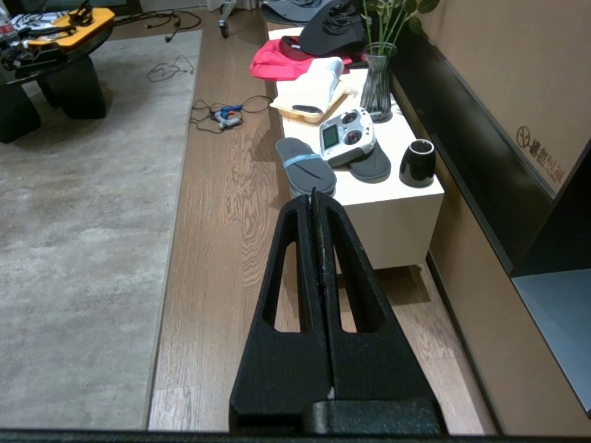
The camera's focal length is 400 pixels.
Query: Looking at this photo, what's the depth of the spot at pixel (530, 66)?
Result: 77.6 cm
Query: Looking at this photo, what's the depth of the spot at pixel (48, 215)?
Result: 160.5 cm
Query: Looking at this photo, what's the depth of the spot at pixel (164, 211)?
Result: 158.8 cm
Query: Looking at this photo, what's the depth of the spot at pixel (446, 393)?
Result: 106.7 cm
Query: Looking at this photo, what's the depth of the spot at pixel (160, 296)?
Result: 131.0 cm
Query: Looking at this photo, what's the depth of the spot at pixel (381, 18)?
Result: 113.3 cm
